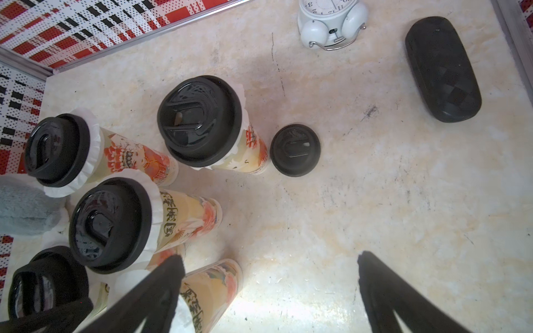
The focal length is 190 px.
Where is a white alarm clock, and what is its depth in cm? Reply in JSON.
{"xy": [332, 20], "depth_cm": 31.8}
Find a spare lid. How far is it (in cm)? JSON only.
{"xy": [294, 150], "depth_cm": 32.5}
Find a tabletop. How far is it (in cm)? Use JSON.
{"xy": [375, 187], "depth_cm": 29.7}
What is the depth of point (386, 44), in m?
0.334
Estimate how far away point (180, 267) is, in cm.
9.6
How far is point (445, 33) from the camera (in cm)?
28.1
